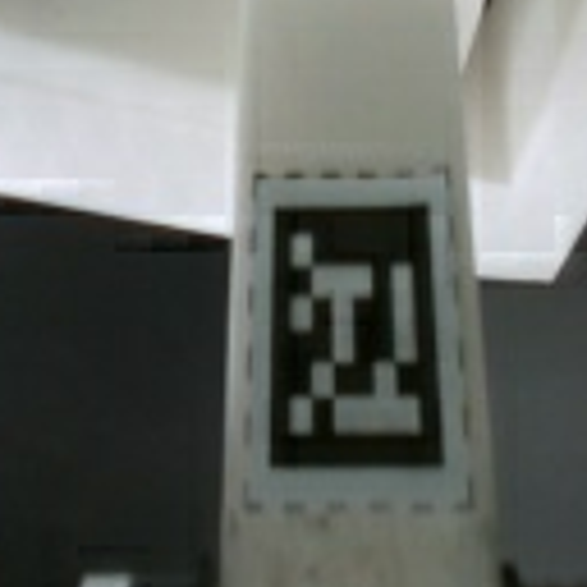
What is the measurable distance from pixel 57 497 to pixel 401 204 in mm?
233

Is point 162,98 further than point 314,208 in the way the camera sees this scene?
Yes

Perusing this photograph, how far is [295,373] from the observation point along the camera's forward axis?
0.077 meters

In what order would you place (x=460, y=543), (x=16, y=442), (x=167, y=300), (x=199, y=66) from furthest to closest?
(x=16, y=442) > (x=167, y=300) > (x=199, y=66) > (x=460, y=543)

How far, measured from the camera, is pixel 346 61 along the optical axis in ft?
0.281

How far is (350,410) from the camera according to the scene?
0.076 metres

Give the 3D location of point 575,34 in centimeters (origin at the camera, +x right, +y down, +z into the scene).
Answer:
(5.1, -2.6, 12.9)

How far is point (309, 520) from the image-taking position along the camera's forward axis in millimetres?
73

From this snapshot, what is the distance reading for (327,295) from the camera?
0.079 meters

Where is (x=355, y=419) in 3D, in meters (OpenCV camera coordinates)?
(0.006, 0.007, 0.076)

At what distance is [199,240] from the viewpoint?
8.15 inches

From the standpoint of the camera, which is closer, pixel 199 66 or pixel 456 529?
pixel 456 529

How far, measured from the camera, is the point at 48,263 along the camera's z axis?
0.695 feet

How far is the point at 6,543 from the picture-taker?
0.998ft

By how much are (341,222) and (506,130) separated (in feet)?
0.269

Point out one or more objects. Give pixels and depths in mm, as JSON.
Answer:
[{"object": "slab", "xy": [61, 20], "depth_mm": 133}, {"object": "leg", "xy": [359, 337], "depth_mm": 78}]

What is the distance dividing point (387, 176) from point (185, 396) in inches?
6.93

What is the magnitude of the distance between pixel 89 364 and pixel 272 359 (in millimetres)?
174
